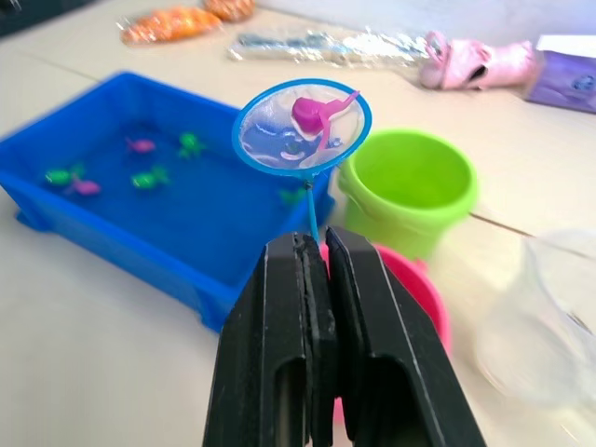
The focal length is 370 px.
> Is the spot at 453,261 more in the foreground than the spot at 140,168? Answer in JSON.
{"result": true}
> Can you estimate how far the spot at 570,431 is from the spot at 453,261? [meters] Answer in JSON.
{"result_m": 0.141}
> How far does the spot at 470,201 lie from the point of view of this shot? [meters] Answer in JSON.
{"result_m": 0.272}
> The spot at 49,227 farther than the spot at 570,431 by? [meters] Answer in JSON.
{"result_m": 0.078}
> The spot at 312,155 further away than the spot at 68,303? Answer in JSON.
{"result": false}
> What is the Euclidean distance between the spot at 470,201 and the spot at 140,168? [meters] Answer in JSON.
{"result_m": 0.320}
